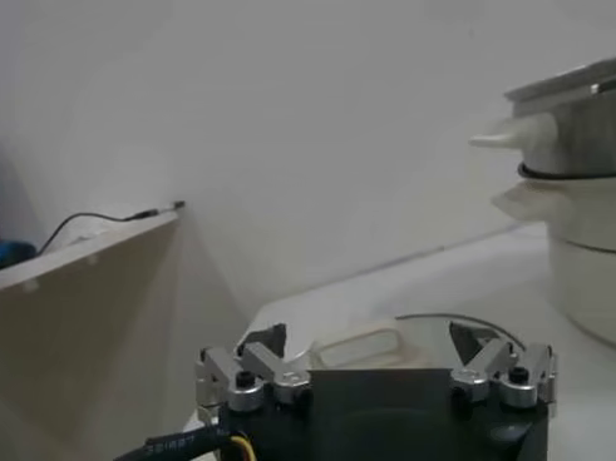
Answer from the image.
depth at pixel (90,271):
81.0 cm
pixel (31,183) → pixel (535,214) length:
83.0 cm
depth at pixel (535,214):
30.7 cm
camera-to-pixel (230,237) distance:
75.0 cm
